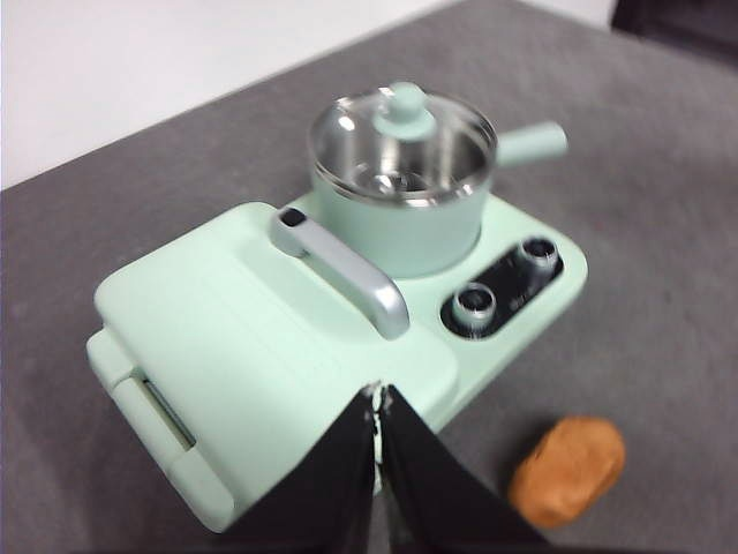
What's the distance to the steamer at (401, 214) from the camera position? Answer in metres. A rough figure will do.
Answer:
about 0.39 metres
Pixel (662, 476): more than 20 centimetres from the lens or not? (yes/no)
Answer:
yes
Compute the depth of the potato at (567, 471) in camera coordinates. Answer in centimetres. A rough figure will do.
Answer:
about 35 centimetres
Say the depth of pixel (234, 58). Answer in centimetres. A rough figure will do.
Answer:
about 75 centimetres
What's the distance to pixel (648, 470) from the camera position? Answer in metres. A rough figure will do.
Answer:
about 0.40 metres
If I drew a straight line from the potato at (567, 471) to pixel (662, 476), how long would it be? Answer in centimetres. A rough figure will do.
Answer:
about 10 centimetres
